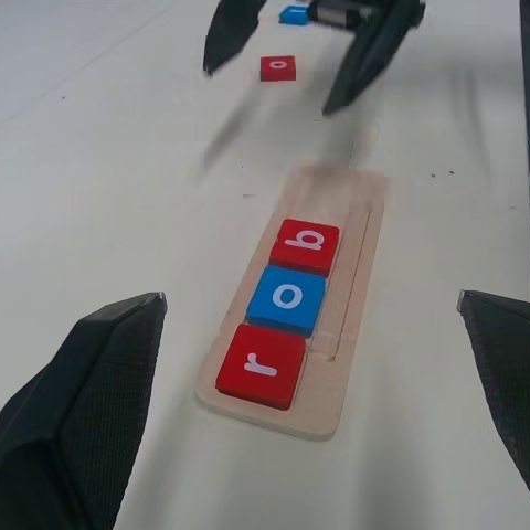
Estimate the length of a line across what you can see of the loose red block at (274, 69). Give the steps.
Actual size: about 2.9 cm
Edge pixels: (261, 69), (295, 69)
Size in pixels = 295 - 261 = 34 px
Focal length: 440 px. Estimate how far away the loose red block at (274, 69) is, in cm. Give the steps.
Distance from the camera = focal length * actual size / size in pixels = 440 * 2.9 / 34 = 37.5 cm
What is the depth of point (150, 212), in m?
0.259
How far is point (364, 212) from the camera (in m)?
0.247
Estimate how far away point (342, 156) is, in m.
0.291
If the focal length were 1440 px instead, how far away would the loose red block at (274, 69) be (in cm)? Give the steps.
Distance from the camera = focal length * actual size / size in pixels = 1440 * 2.9 / 34 = 122.8 cm
